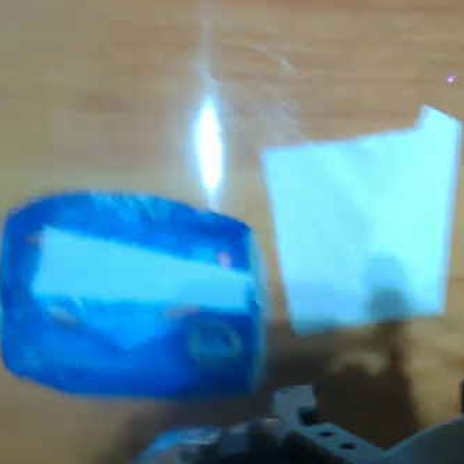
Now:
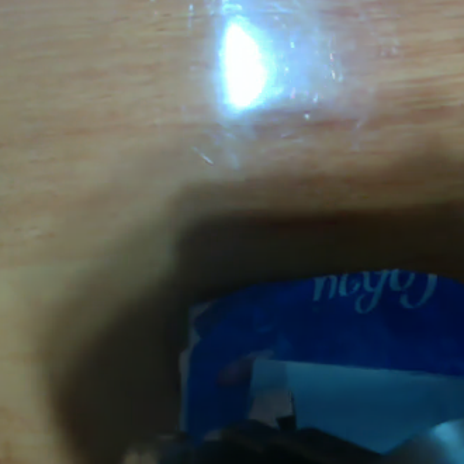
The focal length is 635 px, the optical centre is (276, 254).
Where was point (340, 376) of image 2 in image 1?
[96, 243]
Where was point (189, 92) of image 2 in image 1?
[38, 82]
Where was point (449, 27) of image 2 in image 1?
[199, 63]
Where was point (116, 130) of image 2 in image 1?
out of view
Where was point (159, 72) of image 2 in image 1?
[21, 69]
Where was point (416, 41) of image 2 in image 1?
[180, 69]
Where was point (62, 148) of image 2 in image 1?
out of view
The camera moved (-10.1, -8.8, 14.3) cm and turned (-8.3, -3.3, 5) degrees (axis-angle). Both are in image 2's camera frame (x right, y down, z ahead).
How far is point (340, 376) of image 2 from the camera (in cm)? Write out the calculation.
In image 1: (96, 243)
Lens distortion: small
With the camera's turn undone = (96, 243) rotated by (8.3, 3.3, -5) degrees = (129, 165)
Parallax in x = 129 - 340 = -211 px
Pixels from centre = 129 - 276 = -147 px
Depth = (focal length * move right - pixels from centre * move ahead) / parallax = (635 * (-10.1) - (-147) * 14.3) / (-211) = (-6413.5 - (-2102.1)) / (-211) = -4311.4 / (-211) = 20.4 cm
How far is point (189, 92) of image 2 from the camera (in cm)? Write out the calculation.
In image 1: (38, 82)
Lens distortion: small
With the camera's turn undone = (38, 82) rotated by (8.3, 3.3, -5) degrees = (50, 4)
Parallax in x = 50 - 189 = -139 px
Pixels from centre = 50 - 276 = -226 px
Depth = (focal length * move right - pixels from centre * move ahead) / parallax = (635 * (-10.1) - (-226) * 14.3) / (-139) = (-6413.5 - (-3231.8)) / (-139) = -3181.7 / (-139) = 22.9 cm
